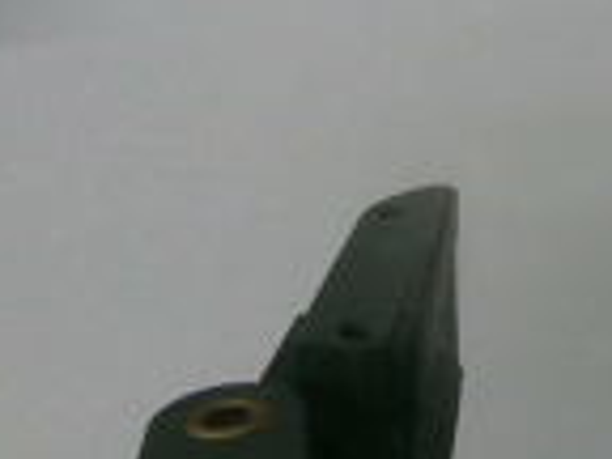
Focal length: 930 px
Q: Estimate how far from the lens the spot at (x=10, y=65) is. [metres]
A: roughly 0.282 m
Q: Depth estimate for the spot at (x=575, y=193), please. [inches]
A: roughly 6.5 in
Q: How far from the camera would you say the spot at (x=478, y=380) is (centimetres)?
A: roughly 15.6 cm
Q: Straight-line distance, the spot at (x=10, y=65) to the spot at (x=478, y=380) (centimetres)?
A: roughly 18.0 cm
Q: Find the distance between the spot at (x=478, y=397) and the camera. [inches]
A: roughly 6.1 in
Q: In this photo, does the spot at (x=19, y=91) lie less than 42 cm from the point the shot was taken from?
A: yes
